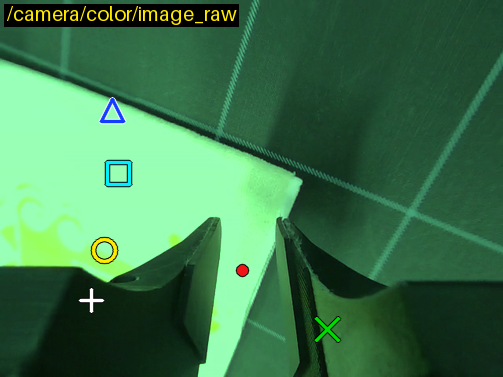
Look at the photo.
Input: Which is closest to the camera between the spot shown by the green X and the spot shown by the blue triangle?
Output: the spot shown by the green X
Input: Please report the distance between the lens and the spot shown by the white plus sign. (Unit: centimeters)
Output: 3.9 cm
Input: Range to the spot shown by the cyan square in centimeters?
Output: 19.6 cm
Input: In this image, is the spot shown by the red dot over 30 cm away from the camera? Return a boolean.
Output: false
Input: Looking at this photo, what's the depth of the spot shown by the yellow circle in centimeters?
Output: 21.8 cm
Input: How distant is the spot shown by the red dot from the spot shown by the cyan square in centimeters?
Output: 10.0 cm
